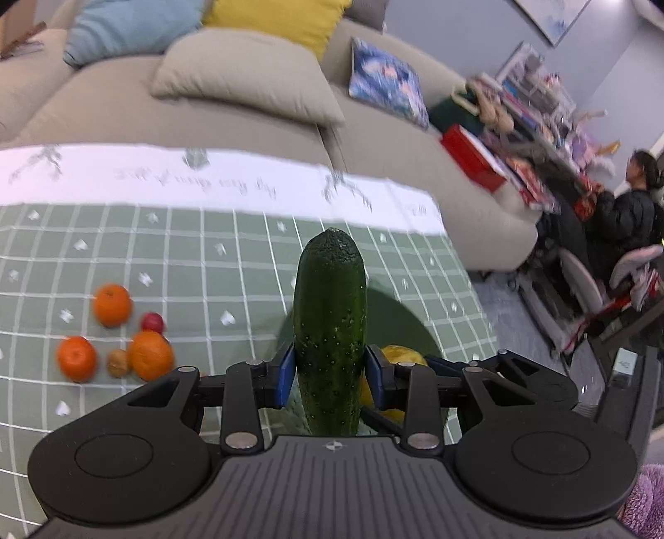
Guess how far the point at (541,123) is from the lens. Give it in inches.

Around 42.5 in.

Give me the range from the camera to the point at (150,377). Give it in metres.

Estimated at 0.232 m.

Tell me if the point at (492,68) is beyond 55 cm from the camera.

yes

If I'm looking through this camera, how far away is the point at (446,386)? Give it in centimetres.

The depth is 9.1 cm.

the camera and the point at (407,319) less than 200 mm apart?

no

